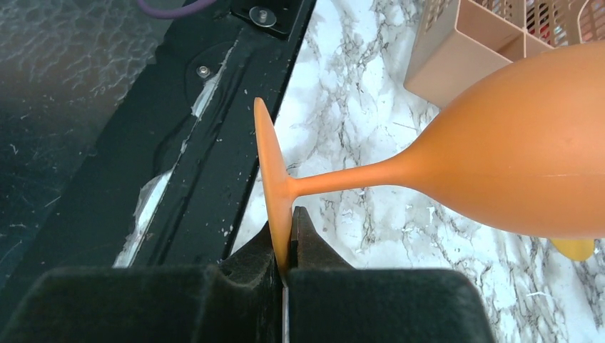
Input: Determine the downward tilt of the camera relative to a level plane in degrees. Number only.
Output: 61
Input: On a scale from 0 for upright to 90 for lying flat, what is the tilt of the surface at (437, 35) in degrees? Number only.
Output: 1
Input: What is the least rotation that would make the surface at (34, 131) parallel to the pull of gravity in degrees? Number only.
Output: 90
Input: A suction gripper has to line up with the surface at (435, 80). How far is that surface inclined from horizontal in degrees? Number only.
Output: 88
